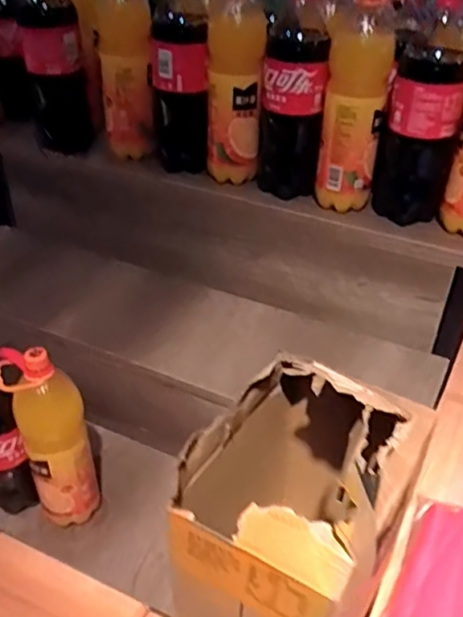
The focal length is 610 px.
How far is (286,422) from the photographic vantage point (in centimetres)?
88.5

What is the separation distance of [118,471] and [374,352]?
1.663ft

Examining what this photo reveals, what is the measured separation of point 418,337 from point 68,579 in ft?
2.29

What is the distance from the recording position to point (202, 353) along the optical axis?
44.13 inches

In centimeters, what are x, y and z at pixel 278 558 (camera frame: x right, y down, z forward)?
(4.6, 24.4, 57.8)

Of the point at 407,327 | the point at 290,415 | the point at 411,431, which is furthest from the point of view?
the point at 407,327

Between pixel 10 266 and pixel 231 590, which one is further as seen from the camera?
pixel 10 266

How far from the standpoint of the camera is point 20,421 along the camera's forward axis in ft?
2.82

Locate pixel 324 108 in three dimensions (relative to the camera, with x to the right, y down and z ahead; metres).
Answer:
(0.144, -0.306, 0.978)

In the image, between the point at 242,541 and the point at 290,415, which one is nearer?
the point at 242,541

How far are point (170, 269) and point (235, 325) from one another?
203 mm

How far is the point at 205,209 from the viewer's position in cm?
113.0

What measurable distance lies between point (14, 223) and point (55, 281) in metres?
0.36

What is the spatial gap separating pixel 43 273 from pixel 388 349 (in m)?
0.65

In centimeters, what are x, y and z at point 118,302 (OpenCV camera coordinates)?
(-21.6, -1.0, 118.5)

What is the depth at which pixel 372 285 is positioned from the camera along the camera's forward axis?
1.05 m

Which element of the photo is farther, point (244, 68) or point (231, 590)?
point (244, 68)

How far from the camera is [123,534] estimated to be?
0.99 metres

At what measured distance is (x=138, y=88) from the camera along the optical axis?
1.17m

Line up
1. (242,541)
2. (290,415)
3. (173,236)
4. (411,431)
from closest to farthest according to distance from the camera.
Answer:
(242,541), (411,431), (290,415), (173,236)

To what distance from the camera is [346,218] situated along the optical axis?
1.05 m

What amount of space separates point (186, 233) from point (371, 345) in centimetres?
40.7

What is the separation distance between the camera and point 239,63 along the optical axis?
1.06 metres
